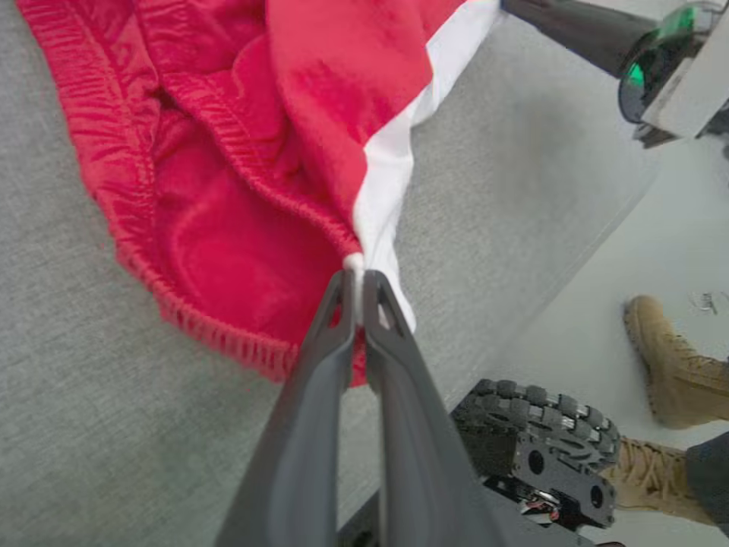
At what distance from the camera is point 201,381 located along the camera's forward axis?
11.8 centimetres

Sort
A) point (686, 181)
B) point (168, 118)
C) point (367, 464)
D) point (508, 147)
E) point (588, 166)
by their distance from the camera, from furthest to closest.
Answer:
point (686, 181)
point (588, 166)
point (508, 147)
point (367, 464)
point (168, 118)

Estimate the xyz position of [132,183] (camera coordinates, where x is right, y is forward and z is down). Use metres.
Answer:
(-0.074, 0.113, -0.029)

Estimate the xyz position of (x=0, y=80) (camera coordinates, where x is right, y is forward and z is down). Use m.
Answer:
(-0.113, 0.102, -0.060)

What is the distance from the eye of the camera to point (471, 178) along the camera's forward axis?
20.2 cm

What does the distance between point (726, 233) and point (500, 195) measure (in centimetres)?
160.1

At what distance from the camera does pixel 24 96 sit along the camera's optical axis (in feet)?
0.34

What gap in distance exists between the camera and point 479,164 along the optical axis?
0.680 feet

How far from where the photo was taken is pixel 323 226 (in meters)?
0.12

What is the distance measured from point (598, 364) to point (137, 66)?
954 millimetres

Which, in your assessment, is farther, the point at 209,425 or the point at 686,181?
the point at 686,181

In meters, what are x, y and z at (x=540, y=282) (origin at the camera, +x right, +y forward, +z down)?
(0.106, 0.229, 0.005)

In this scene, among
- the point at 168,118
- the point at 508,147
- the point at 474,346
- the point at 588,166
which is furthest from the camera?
the point at 588,166

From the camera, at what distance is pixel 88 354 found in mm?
102

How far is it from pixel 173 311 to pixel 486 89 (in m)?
0.21

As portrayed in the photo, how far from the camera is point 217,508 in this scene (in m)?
0.12

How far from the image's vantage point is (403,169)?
0.436 feet

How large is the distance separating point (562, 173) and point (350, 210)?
0.21 m

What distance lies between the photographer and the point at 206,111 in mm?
125

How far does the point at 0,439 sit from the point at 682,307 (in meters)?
1.35

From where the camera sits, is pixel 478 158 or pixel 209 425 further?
pixel 478 158

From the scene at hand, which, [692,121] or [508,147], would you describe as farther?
[508,147]

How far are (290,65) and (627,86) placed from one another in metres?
0.17
